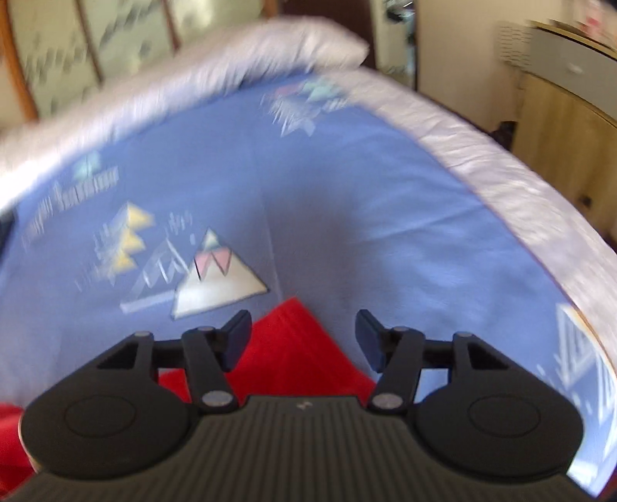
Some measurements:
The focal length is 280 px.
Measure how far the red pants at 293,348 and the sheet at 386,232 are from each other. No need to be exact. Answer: ~13 centimeters
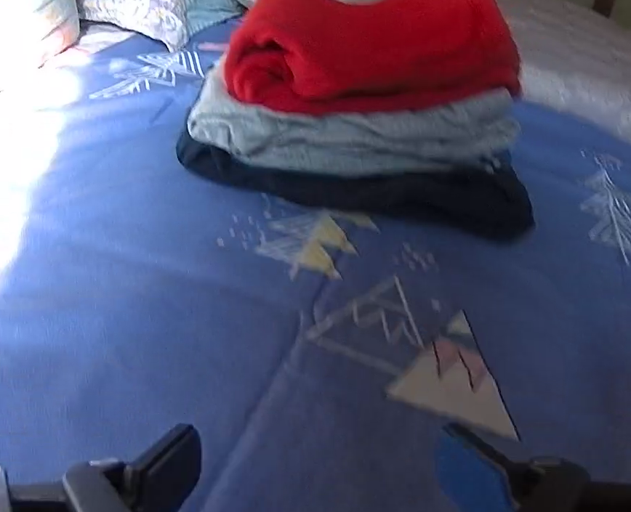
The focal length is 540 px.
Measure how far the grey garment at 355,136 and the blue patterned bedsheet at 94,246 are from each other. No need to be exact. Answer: ~24 centimeters
